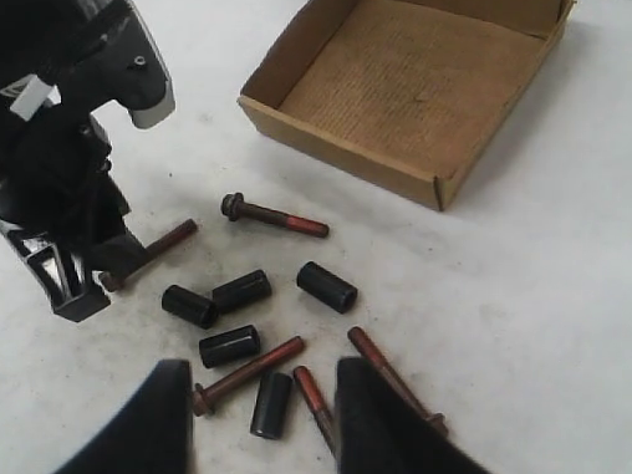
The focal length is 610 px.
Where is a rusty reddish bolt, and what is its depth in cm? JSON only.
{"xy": [365, 346], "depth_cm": 34.1}
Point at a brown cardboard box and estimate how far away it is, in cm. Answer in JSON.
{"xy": [406, 61], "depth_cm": 43.1}
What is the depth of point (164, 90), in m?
0.292
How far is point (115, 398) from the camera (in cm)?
38.3
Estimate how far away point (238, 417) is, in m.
0.353
